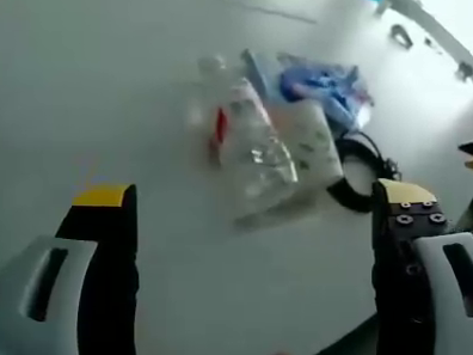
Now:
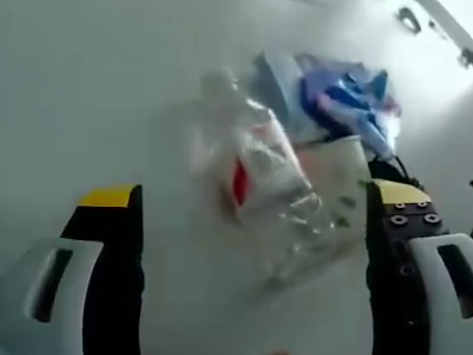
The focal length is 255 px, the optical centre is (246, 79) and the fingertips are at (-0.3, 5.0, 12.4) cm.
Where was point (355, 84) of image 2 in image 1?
[330, 78]
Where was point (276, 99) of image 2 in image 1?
[257, 83]
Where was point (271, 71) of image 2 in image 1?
[255, 62]
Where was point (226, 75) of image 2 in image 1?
[216, 59]
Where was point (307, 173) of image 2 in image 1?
[275, 126]
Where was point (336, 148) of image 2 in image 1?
[298, 109]
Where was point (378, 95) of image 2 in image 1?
[349, 85]
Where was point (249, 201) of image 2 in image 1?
[230, 152]
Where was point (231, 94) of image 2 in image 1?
[219, 72]
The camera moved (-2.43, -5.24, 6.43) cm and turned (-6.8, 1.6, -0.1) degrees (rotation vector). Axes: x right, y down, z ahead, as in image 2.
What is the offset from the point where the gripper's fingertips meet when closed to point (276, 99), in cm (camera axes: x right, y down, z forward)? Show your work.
Match in image 1: (257, 83)
Lens distortion: small
Corrected for the turn = (257, 83) rotated by (6.8, -1.6, 0.1) degrees = (250, 53)
Disparity in y = 53 − 99 = -46 px
Pixels from centre = 53 − 79 = -26 px
Depth = (focal length × move down − pixels from centre × move ahead) ÷ disparity = (255 × (-5.24) − (-26) × 6.43) ÷ (-46) = (-1336.2 − (-167.18)) ÷ (-46) = -1169.02 ÷ (-46) = 25.4 cm
Right of the camera = (x − centre x) × depth ÷ focal length = (276 − 246) × 25.4 ÷ 255 = 3.0 cm
Down from the camera = (y − centre y) × depth ÷ focal length = (99 − 79) × 25.4 ÷ 255 = 2.0 cm
Offset = (right, down, depth) − fingertips = (3.0, 2.0, 25.4) − (-0.3, 5.0, 12.4) = (3.3, -3.0, 13.0) cm
If I closed now, would that point be between the fingertips? no
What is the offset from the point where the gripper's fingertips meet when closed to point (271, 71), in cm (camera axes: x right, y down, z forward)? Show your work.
Match in image 1: (255, 62)
Lens distortion: small
Corrected for the turn = (255, 62) rotated by (6.8, -1.6, 0.1) degrees = (248, 31)
Disparity in y = 31 − 71 = -40 px
Pixels from centre = 31 − 79 = -48 px
Depth = (focal length × move down − pixels from centre × move ahead) ÷ disparity = (255 × (-5.24) − (-48) × 6.43) ÷ (-40) = (-1336.2 − (-308.64)) ÷ (-40) = -1027.56 ÷ (-40) = 25.7 cm
Right of the camera = (x − centre x) × depth ÷ focal length = (271 − 246) × 25.7 ÷ 255 = 2.5 cm
Down from the camera = (y − centre y) × depth ÷ focal length = (71 − 79) × 25.7 ÷ 255 = -0.8 cm
Offset = (right, down, depth) − fingertips = (2.5, -0.8, 25.7) − (-0.3, 5.0, 12.4) = (2.8, -5.8, 13.3) cm
If I closed now, would that point be between the fingertips? no
